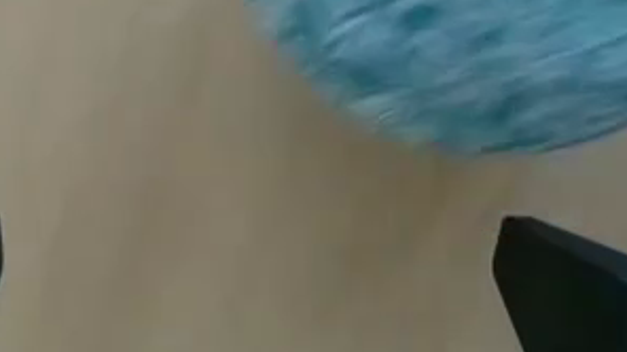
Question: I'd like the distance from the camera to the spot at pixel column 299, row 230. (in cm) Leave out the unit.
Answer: 27.5

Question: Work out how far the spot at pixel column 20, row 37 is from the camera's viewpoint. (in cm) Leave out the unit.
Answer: 26.6

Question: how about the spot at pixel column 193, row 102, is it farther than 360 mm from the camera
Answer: no

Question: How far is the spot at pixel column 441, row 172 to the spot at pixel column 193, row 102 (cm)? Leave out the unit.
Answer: 9.7

